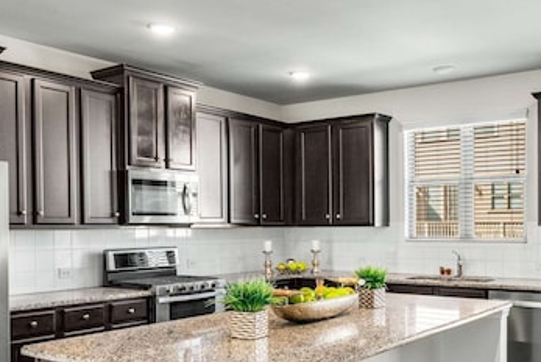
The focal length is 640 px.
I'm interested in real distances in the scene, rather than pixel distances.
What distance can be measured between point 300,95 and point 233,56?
1.62 meters

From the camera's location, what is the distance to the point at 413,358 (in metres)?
3.50

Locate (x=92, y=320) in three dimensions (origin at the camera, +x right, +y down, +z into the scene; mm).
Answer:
(-1167, 921, 4226)

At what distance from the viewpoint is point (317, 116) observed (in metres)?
6.82

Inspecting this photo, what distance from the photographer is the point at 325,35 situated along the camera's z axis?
4482 millimetres

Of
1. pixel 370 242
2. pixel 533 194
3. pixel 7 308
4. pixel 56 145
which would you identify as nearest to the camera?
pixel 7 308

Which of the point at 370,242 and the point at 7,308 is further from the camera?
the point at 370,242

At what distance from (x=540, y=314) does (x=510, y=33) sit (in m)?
2.06

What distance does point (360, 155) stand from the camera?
19.9 feet

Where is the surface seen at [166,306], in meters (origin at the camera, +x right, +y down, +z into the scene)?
(-0.76, 0.91, 4.64)

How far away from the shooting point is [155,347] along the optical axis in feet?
7.78

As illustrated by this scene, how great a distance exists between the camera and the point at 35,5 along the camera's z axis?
3.90 metres

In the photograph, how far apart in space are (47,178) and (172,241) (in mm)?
1542

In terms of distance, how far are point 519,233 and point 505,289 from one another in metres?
0.82

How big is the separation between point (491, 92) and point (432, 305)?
2.78 m

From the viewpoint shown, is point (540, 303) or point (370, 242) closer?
point (540, 303)

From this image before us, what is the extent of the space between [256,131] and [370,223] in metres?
1.39

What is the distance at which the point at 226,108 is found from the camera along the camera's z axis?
638 cm

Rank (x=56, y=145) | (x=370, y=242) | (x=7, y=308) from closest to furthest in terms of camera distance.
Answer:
(x=7, y=308) < (x=56, y=145) < (x=370, y=242)

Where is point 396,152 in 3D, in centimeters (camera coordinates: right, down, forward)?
(122, -27, 621)

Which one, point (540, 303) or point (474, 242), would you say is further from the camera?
point (474, 242)

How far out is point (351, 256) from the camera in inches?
256

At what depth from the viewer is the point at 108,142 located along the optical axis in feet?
15.6
